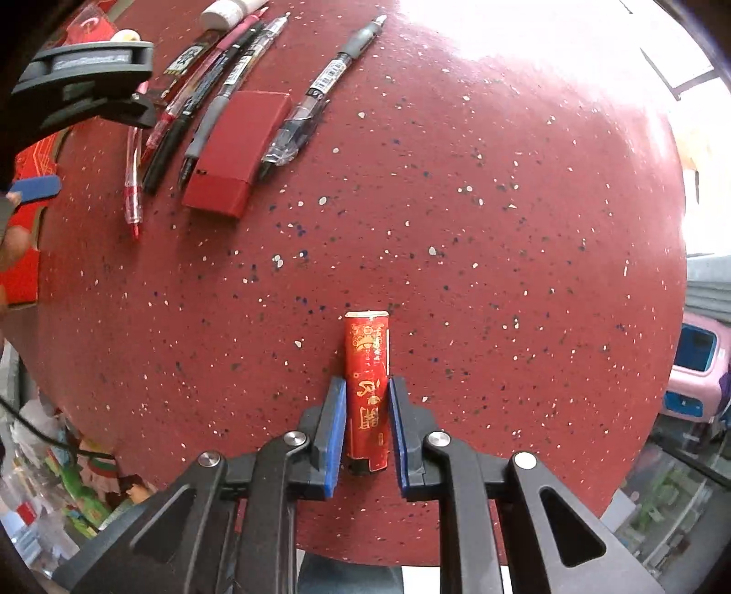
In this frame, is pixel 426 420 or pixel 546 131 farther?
pixel 546 131

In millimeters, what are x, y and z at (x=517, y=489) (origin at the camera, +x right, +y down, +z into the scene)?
(38, 46, 55)

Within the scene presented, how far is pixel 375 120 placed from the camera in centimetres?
11.4

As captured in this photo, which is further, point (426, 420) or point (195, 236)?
point (195, 236)

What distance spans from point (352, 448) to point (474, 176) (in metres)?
0.139

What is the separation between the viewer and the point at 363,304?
12.1cm

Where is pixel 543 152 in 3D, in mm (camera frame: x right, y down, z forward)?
(99, -91, 118)

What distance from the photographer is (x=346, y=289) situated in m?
0.121

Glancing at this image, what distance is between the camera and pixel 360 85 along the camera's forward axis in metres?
0.111

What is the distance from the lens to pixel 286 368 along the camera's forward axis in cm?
12.2

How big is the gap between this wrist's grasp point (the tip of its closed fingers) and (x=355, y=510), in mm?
75

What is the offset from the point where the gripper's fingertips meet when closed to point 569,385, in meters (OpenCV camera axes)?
(0.116, 0.006, 0.002)

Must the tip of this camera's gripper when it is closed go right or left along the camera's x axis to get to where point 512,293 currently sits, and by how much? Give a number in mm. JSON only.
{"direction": "right", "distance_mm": 69}

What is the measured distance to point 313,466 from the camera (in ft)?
0.234

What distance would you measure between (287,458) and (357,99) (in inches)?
6.07

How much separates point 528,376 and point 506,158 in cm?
11.5

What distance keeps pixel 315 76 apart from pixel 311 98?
2.5 cm

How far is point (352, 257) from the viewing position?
0.119 metres

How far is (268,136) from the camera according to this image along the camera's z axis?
10.2cm

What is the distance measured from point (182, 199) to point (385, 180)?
4.01 inches

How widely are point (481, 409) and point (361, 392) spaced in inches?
2.54

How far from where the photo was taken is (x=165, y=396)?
121 mm

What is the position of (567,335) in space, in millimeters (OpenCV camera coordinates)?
(110, 12, 128)

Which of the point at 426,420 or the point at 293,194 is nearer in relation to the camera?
the point at 426,420

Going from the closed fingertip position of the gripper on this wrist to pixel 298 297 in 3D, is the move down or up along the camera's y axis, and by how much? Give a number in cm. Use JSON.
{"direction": "up", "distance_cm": 4.3}
